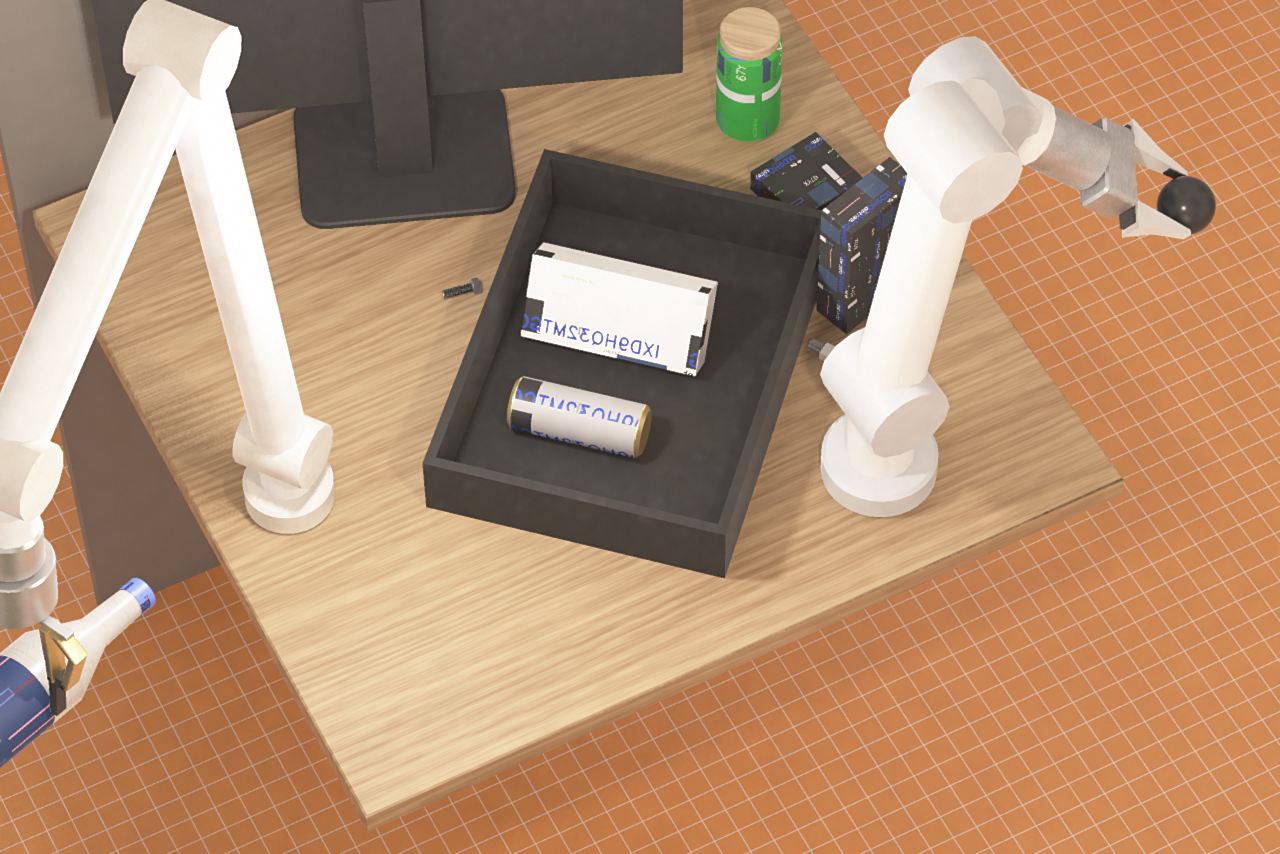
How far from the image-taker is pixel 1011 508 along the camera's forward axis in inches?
155.05

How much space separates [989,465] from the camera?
3967 millimetres

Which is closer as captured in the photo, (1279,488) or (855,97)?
(1279,488)

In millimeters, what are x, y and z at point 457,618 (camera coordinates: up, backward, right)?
(-182, -3869, -173)

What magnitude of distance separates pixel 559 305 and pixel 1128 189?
582 millimetres

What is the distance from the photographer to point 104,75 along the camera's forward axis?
4.085m

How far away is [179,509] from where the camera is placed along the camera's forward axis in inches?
185.95

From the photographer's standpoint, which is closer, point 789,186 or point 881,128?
point 789,186

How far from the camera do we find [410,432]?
399.4 cm

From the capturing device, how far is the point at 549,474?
3960 millimetres

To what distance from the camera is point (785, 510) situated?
3.938 metres

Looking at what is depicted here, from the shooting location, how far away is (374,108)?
4075 millimetres

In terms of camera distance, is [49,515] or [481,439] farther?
[49,515]

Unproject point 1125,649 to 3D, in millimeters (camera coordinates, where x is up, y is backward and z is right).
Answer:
(-261, -4777, 570)

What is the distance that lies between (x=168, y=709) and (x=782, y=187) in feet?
3.559

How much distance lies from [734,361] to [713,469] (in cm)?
13.2

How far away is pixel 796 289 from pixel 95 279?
93.1 centimetres

